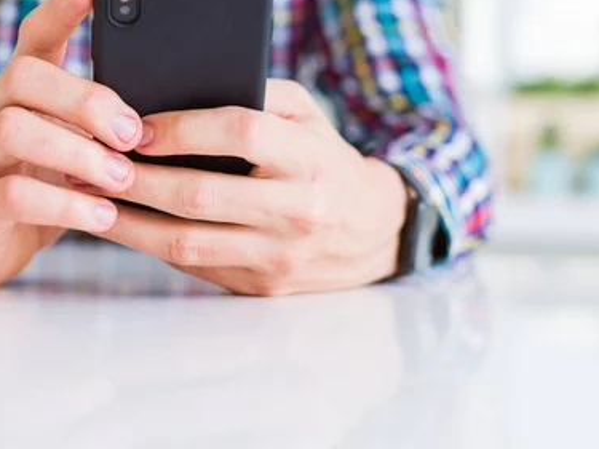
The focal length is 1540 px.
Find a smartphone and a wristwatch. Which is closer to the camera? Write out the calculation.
Smartphone: at (184, 34), depth ≈ 59.9 cm
Wristwatch: at (420, 234), depth ≈ 71.9 cm
Comparison: 59.9 < 71.9
Closer to the camera: smartphone
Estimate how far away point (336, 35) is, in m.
0.884
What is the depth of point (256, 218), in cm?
63.5
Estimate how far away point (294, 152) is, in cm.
62.6
